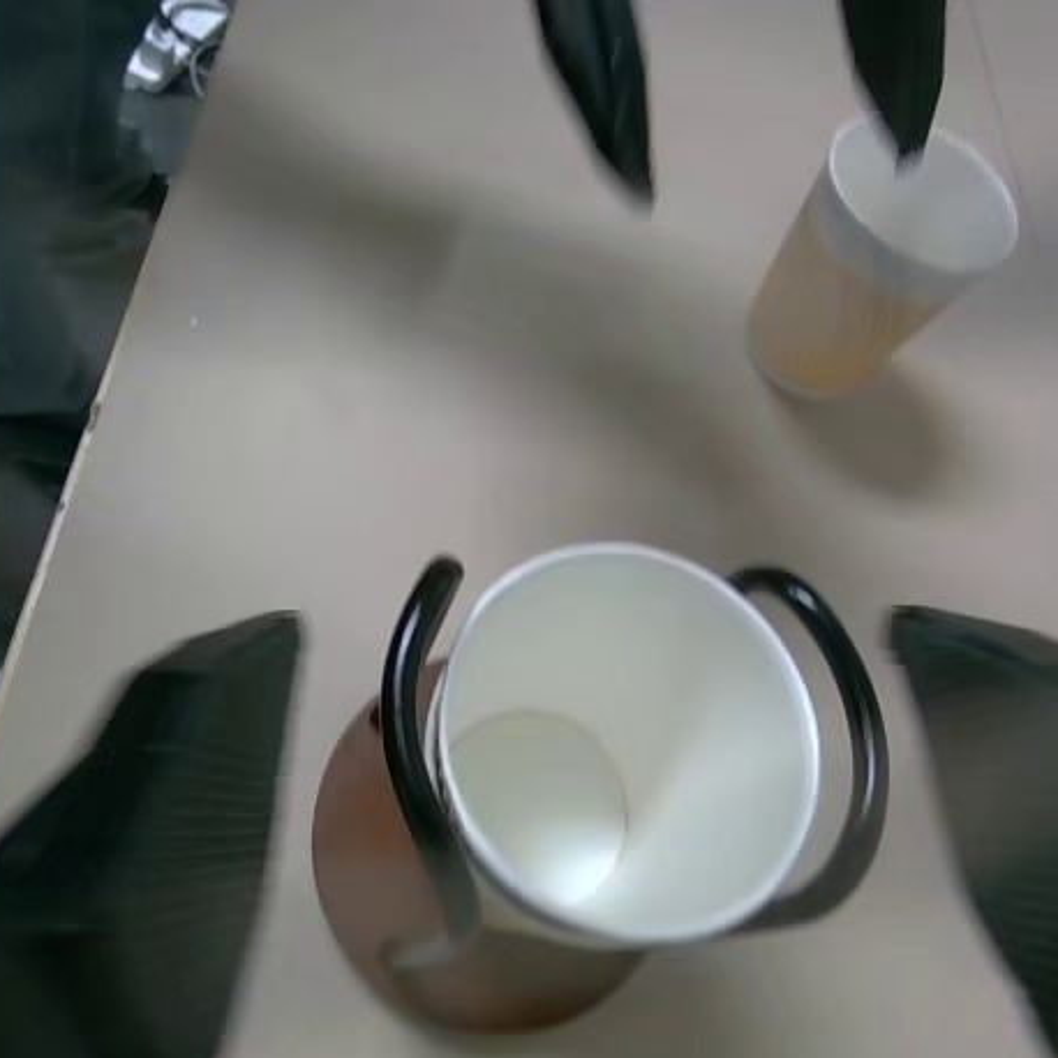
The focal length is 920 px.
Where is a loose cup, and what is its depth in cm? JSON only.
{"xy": [890, 276], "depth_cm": 30.4}
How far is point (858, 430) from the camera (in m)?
0.371
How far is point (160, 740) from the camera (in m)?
0.068
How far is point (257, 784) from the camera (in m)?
0.086
